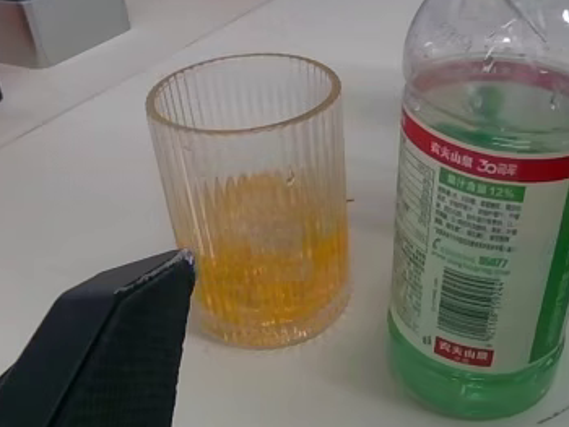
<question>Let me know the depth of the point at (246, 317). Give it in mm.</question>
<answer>244 mm</answer>
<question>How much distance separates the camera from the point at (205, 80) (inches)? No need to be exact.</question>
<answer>10 in</answer>
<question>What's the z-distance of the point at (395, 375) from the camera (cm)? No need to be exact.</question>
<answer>23 cm</answer>
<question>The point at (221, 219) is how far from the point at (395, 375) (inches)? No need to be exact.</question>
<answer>3 in</answer>
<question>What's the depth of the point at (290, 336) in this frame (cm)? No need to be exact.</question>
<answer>25 cm</answer>
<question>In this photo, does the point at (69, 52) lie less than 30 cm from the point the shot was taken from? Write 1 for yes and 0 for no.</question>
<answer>0</answer>
